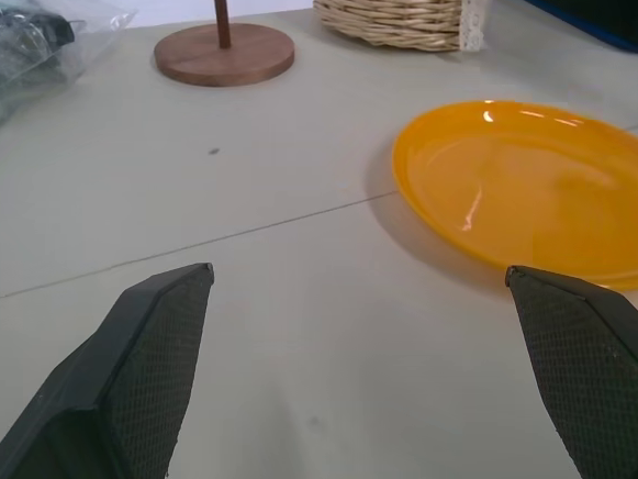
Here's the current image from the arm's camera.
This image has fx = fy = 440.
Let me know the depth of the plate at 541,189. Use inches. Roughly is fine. 11 in
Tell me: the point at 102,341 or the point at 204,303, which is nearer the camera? The point at 102,341
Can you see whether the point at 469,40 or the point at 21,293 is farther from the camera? The point at 469,40
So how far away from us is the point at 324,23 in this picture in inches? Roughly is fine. 19 in
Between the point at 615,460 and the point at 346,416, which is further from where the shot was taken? The point at 346,416
